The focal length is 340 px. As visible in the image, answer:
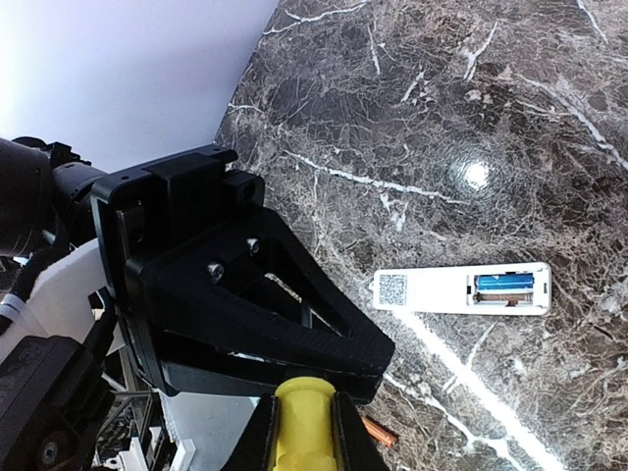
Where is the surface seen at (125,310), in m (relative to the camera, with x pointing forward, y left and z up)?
(0.110, 0.066, -0.027)

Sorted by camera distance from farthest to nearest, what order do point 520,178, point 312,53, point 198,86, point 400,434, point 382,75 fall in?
point 198,86, point 312,53, point 382,75, point 400,434, point 520,178

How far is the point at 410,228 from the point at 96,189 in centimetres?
25.6

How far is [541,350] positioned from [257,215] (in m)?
0.214

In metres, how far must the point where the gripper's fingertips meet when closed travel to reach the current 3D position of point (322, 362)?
0.015

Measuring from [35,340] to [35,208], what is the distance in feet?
0.250

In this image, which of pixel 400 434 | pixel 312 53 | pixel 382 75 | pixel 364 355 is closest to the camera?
pixel 364 355

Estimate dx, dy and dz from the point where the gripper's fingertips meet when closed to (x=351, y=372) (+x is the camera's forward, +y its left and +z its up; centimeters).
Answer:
(0.7, -1.5, 0.9)

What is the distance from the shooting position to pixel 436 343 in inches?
10.02

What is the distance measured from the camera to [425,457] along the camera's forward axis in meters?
0.237

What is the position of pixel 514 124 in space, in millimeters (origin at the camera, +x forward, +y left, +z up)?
(223, -168, 90)

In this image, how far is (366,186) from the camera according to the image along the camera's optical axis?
13.30 inches

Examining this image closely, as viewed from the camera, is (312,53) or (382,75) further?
(312,53)

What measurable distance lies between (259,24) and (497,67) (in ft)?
1.729

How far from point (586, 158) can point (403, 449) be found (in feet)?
0.929

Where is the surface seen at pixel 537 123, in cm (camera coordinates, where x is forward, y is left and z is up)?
(20.8, -18.0, 8.8)

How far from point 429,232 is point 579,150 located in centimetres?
14.4

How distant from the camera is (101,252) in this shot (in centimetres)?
10.3

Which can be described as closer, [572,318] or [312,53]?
[572,318]

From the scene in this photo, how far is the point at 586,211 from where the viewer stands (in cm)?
17.7

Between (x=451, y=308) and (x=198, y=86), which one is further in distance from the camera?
(x=198, y=86)

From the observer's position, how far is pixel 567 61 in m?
0.185

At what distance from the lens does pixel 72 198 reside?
5.36 inches

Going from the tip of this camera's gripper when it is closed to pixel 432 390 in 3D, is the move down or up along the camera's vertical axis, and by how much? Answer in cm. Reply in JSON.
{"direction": "down", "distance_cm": 7.7}

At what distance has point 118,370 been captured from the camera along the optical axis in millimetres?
3000

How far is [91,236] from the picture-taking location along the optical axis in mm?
129

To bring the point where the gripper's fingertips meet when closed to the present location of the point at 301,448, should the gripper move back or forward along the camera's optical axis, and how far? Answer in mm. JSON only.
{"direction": "back", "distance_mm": 29}
